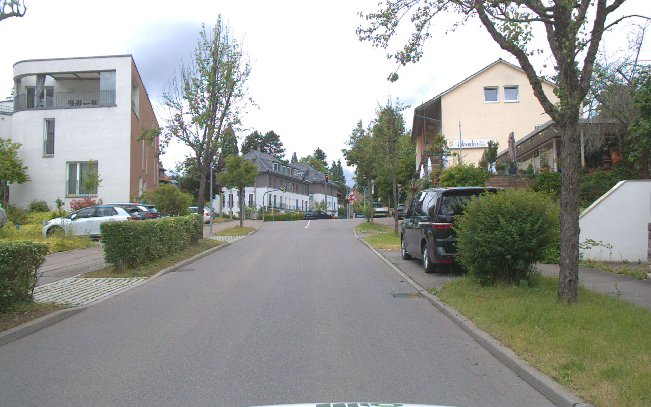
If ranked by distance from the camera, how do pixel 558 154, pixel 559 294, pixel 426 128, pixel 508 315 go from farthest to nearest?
pixel 426 128, pixel 558 154, pixel 559 294, pixel 508 315

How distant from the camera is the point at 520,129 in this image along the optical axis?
39.4 metres

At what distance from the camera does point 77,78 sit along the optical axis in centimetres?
4112

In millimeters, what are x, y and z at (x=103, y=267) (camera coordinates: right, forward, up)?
(-6077, 14611, -1716)

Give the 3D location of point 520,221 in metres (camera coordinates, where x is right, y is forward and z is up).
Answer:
(2.99, 8.62, -0.32)

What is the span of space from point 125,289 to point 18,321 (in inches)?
132

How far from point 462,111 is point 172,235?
28.7 meters

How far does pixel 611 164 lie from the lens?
26011 millimetres

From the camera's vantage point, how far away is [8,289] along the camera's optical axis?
7.38 m

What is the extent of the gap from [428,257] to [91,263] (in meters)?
9.84

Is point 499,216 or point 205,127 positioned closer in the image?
point 499,216

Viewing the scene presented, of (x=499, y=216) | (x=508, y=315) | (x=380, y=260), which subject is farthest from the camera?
(x=380, y=260)

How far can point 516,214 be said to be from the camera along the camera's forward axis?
8.77 m

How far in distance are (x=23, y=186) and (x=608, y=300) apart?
39.7 m

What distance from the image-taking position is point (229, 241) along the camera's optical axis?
2547cm

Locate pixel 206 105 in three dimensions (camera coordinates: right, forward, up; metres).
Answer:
(-4.77, 21.01, 3.46)

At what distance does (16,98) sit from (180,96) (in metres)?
25.8

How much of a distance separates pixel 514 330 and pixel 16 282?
6.61m

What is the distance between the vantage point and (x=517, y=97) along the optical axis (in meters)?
40.0

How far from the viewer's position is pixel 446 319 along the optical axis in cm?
745

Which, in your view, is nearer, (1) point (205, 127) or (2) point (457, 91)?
(1) point (205, 127)

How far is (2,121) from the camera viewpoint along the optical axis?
4075cm

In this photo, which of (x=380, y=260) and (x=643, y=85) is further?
(x=643, y=85)
